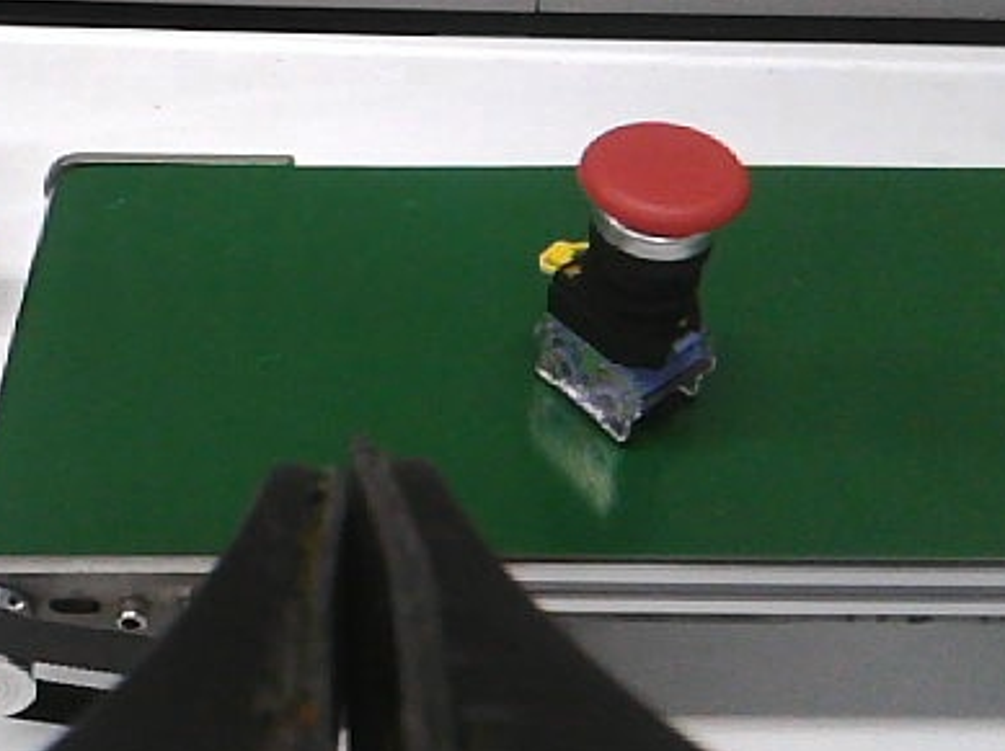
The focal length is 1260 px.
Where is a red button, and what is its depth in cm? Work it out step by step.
Position in the image: (667, 181)
Endpoints: (580, 179), (747, 179)
Span in pixels = 747 - 580 = 167 px
Physical span ≈ 3.8 cm
Distance from the camera = focal length * physical span / span in pixels = 1260 * 3.8 / 167 = 28.7 cm
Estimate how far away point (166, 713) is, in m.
0.074
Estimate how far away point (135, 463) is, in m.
0.320
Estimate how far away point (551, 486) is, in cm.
31.5
